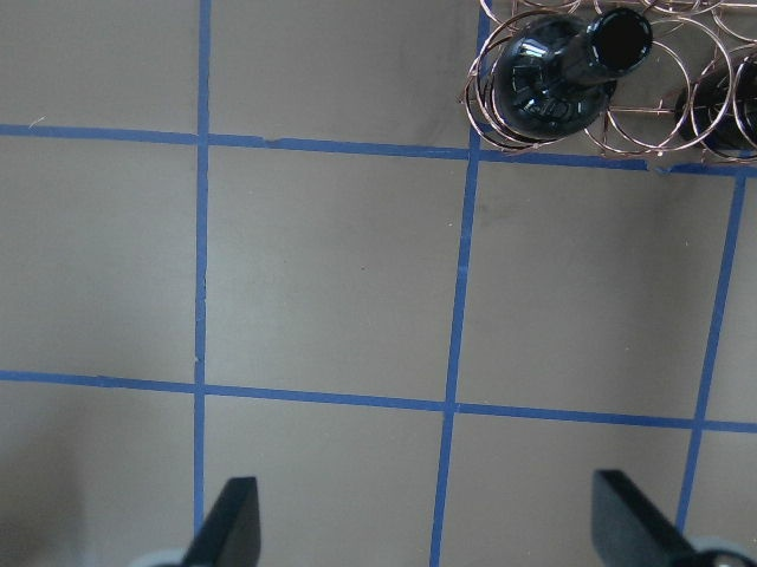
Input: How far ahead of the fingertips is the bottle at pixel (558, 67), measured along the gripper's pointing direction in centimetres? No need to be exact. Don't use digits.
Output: thirteen centimetres
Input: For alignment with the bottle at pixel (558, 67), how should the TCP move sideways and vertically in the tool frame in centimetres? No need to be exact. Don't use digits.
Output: right by eight centimetres / up by sixteen centimetres
